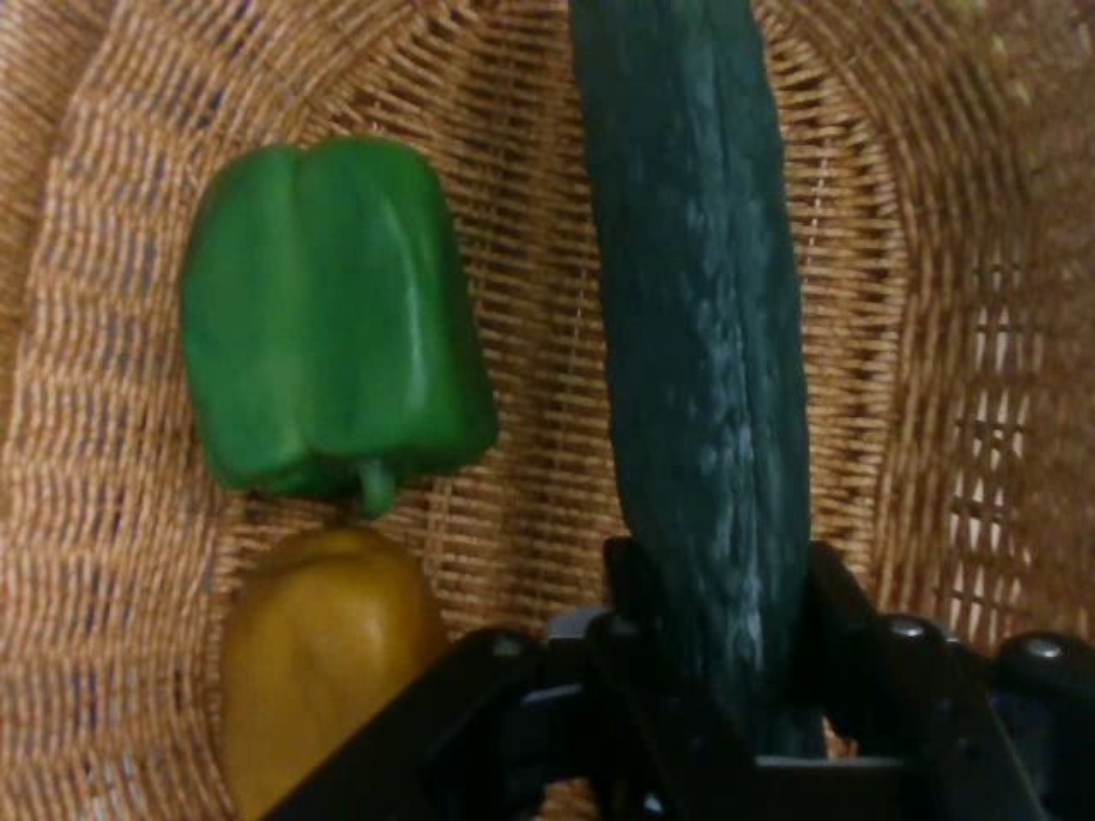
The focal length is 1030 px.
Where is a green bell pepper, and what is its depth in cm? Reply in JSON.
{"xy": [329, 327], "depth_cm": 22.6}
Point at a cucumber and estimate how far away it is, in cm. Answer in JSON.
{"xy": [693, 327], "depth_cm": 15.2}
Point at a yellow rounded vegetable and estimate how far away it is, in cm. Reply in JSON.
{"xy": [327, 657], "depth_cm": 23.2}
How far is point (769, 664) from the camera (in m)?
0.152
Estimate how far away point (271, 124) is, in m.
0.293
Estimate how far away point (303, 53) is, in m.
0.290
